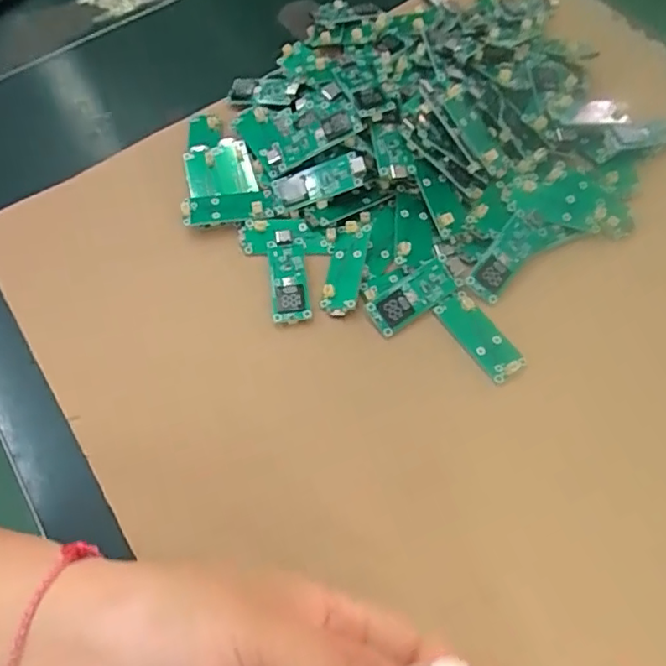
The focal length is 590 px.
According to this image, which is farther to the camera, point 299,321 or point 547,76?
point 547,76

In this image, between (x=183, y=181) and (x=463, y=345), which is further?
(x=183, y=181)

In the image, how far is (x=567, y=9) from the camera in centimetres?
38.3

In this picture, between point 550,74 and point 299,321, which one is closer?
point 299,321

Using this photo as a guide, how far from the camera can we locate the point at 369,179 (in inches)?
12.27

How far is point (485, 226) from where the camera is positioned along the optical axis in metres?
0.30

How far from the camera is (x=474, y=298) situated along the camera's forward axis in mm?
289

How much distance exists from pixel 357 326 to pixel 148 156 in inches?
6.16

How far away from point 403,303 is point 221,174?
123 millimetres

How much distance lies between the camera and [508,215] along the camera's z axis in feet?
0.98

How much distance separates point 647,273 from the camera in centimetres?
30.2

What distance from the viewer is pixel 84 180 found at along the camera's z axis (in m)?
0.33

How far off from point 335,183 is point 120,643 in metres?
0.22

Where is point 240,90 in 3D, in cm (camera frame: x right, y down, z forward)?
(-5.5, -14.4, 34.8)

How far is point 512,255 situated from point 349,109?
111 mm

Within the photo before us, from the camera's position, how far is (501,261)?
0.949 ft

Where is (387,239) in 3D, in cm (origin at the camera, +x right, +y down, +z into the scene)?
(2.8, -4.8, 30.4)

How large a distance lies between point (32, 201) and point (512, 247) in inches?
10.18

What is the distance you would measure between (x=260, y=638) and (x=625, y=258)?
0.817 feet

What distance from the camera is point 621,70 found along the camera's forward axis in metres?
0.36

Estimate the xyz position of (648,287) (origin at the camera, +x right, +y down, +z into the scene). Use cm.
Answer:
(16.1, -2.3, 30.0)
